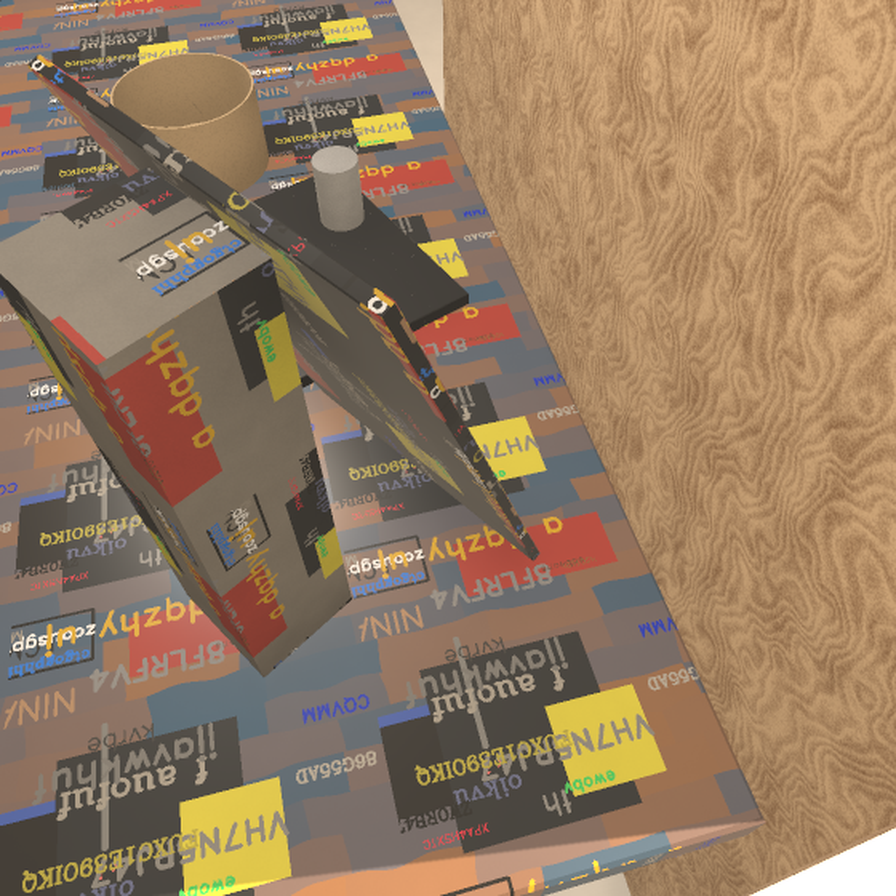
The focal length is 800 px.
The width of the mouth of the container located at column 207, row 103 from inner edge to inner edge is 92 millimeters.
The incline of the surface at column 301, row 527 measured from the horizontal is 90°.
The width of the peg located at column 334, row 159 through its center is 29 millimeters.
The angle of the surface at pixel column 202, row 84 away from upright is 0°.
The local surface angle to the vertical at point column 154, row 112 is 0°.
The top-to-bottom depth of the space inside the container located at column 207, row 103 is 53 millimeters.
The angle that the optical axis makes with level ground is 54°.
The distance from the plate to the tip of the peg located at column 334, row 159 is 44 millimeters.
